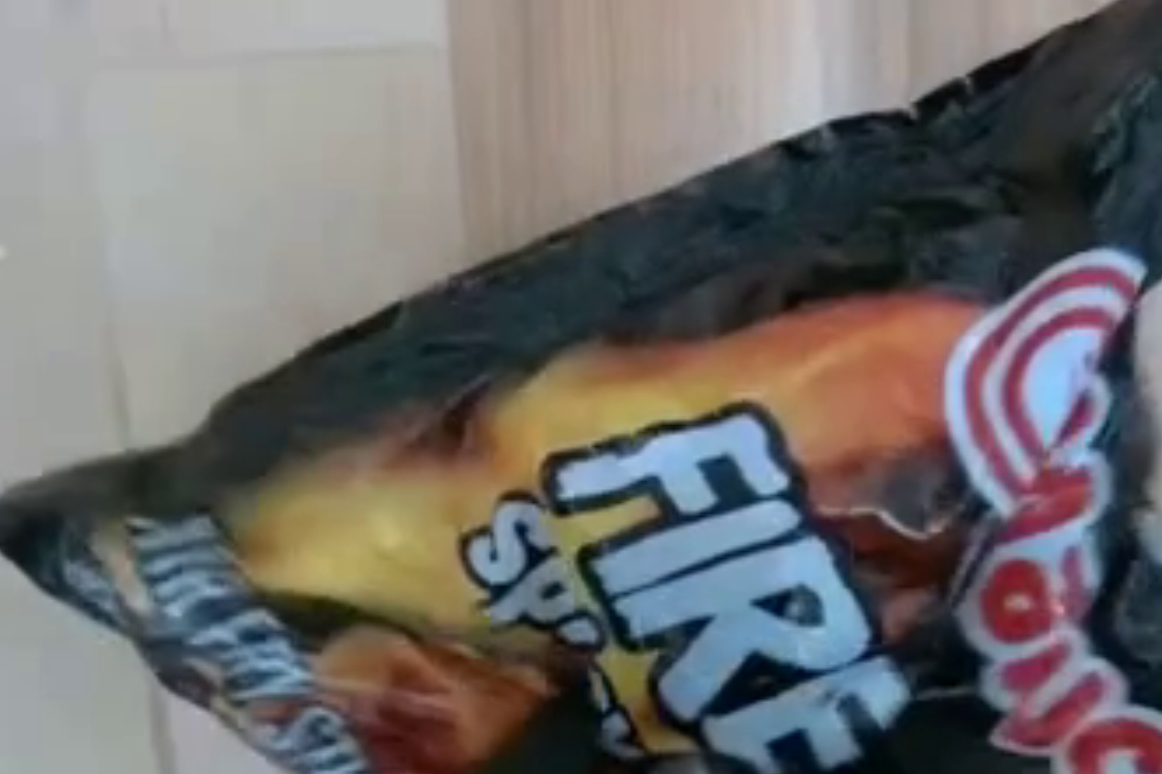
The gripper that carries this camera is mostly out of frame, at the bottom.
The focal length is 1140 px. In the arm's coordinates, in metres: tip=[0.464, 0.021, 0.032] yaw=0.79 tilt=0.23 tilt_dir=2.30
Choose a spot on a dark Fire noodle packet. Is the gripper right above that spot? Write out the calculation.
Dark Fire noodle packet: pixel (810, 649)
Spot straight below the gripper: (729, 751)
Error right in the picture ≈ 0.004 m
Error up in the picture ≈ 0.013 m
Picture right, in the arm's axes = (cos(yaw), sin(yaw)) = (cos(0.79), sin(0.79)) = (0.704, 0.710)
Picture up, in the arm's axes = (-sin(yaw), cos(yaw)) = (-0.710, 0.704)
Move = error right × picture right + error up × picture up = 0.004 × (0.704, 0.710) + 0.013 × (-0.710, 0.704) = (-0.006, 0.012) m
Goal = tip + move = (0.464, 0.021) + (-0.006, 0.012) = (0.458, 0.033) m
Length of the move = √((-0.006)² + 0.012²) = 0.013 m
Lined up (within 0.02 m)? 0.013 < 0.02, so yes
